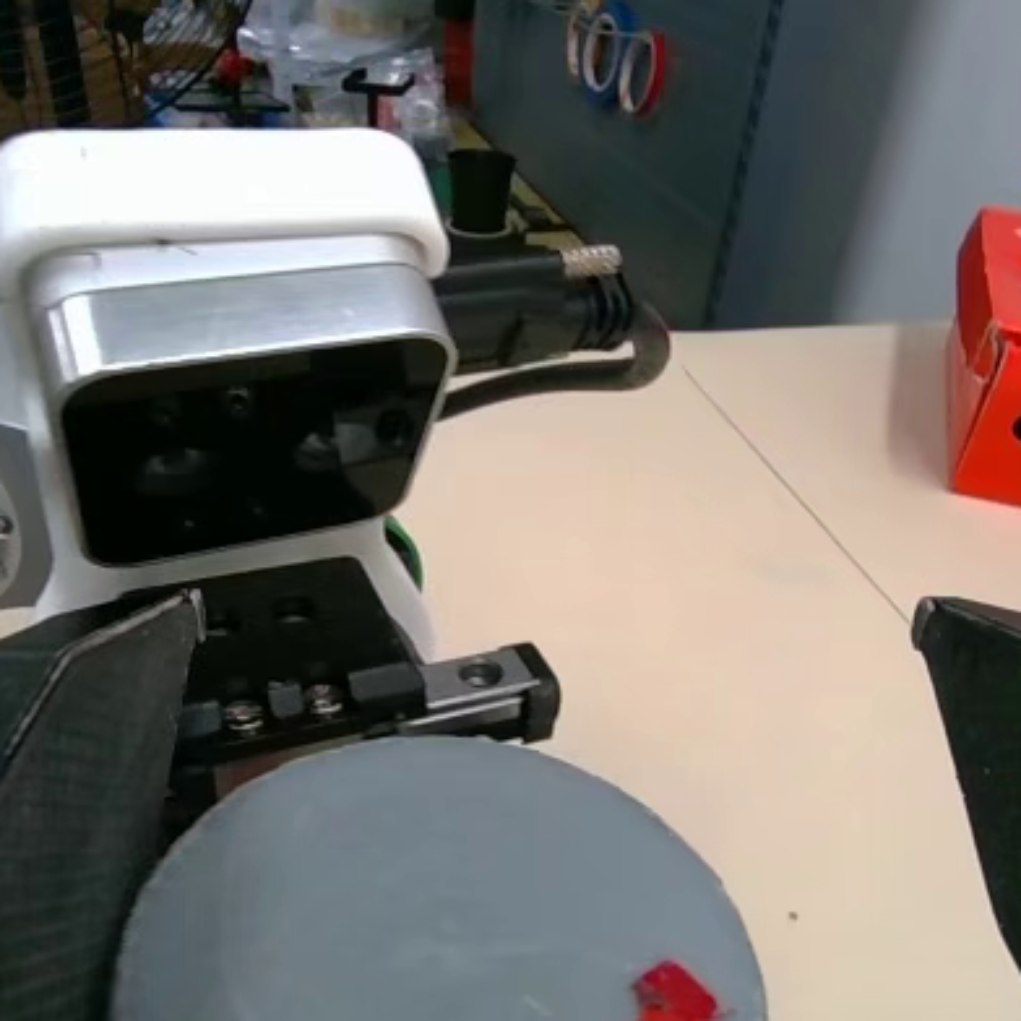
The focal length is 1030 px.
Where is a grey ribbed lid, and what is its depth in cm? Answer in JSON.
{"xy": [384, 957], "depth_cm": 6.9}
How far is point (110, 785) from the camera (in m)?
0.075
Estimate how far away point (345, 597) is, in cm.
14.7
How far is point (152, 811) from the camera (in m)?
0.083
